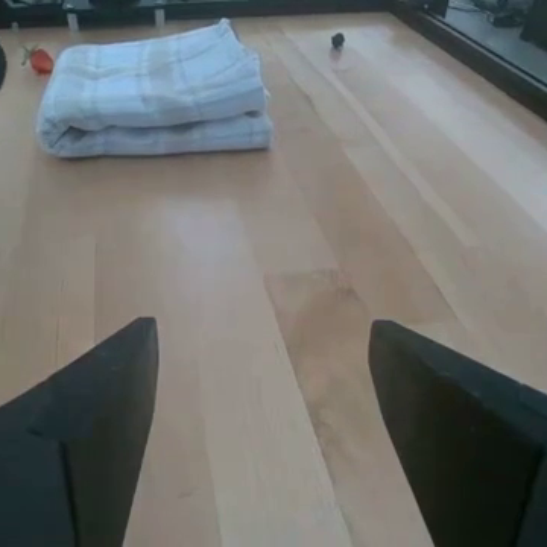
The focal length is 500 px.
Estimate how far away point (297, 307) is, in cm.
26.0
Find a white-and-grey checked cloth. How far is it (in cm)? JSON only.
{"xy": [161, 96], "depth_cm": 35.7}
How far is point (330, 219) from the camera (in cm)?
31.5
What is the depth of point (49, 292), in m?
0.268
